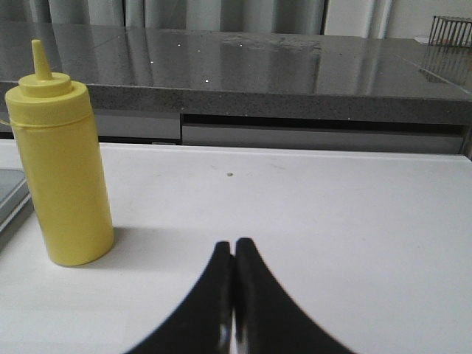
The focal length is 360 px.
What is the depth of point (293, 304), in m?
0.077
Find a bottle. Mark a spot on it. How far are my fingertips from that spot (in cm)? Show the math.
Where the fingertips would meet: pixel (243, 268), depth ≈ 11.7 cm
Bottle: pixel (53, 123), depth ≈ 28.0 cm
Forward = object depth - fingertip depth = 28.0 - 11.7 = 16.3 cm
Right of the fingertips ≈ -14.1 cm
Down from the fingertips ≈ -6.6 cm
Straight-line distance = √(forward² + right² + down²) = √(16.3² + (-14.1)² + (-6.6)²) = 22.5 cm
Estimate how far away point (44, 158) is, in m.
0.291
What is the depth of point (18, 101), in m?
0.272
